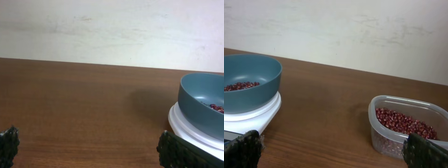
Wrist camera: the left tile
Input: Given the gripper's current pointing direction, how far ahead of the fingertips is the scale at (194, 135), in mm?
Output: 140
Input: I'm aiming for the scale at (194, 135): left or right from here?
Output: right
